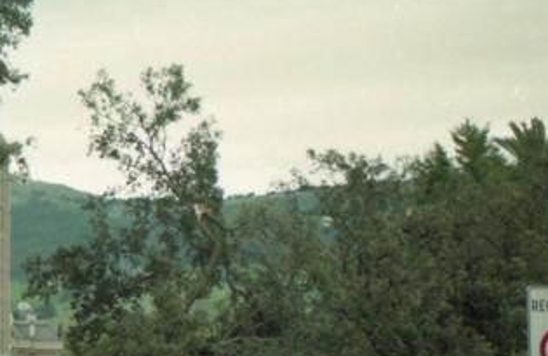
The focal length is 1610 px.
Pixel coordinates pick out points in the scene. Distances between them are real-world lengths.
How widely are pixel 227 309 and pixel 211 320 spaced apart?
0.68 metres

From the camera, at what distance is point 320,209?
36994 mm

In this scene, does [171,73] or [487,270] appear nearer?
[487,270]

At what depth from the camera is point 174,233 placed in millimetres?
46322

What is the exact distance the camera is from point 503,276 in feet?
115

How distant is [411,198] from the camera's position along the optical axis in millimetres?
37140

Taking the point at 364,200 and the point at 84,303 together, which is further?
the point at 84,303

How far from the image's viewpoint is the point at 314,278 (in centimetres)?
3574

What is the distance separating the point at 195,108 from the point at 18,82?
5.96 metres

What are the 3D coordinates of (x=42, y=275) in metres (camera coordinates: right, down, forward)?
(-6.84, 2.88, 47.14)

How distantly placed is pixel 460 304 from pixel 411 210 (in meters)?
2.68

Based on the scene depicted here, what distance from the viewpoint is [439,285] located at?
33.5 metres

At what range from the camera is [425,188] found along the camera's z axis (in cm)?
3824

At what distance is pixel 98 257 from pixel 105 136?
376 cm

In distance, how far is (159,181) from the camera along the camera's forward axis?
46311 millimetres

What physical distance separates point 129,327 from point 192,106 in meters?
9.16

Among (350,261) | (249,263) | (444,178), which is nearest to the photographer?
(350,261)

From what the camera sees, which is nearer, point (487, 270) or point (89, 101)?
point (487, 270)

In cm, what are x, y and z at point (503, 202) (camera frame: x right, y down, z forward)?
(504, 54, 3576)

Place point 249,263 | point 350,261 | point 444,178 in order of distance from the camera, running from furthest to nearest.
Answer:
point 444,178, point 249,263, point 350,261

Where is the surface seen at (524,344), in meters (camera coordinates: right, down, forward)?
(5.24, 3.50, 33.98)

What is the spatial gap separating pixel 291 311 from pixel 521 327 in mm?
5351

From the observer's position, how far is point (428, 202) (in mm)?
37321
